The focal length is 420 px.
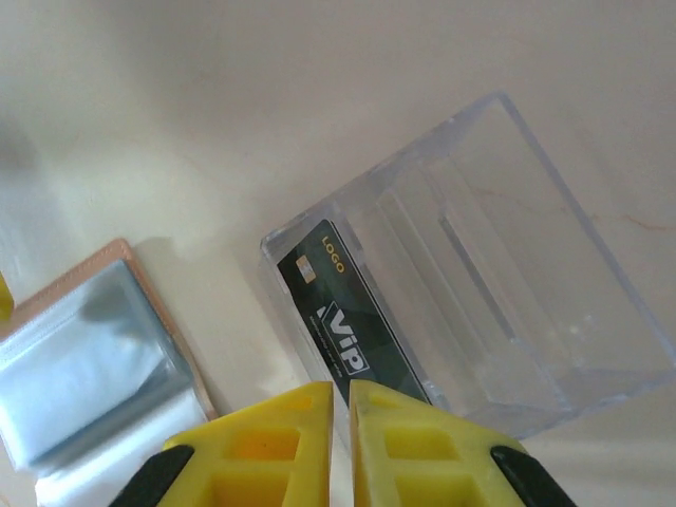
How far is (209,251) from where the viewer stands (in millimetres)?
210

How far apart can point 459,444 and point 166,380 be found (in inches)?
6.54

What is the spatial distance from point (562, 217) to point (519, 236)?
0.068ft

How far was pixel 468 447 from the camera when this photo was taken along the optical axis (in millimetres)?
63

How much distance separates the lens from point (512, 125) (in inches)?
7.55

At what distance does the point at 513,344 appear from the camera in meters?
0.183

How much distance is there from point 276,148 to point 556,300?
15.0cm

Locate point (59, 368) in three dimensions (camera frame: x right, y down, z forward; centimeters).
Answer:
(-13.6, 5.6, 20.2)

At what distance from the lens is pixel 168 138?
8.68 inches

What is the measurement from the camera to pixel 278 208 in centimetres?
20.7

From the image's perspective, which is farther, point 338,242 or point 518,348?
point 518,348

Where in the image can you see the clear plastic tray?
[549,274]

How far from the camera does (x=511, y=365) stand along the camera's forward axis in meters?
0.182

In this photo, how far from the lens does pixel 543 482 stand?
55 millimetres

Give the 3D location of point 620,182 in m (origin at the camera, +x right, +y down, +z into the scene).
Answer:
(0.126, -0.032, 0.182)

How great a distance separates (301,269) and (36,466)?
164 mm

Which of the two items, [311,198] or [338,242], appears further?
[311,198]

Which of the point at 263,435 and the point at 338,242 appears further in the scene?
the point at 338,242
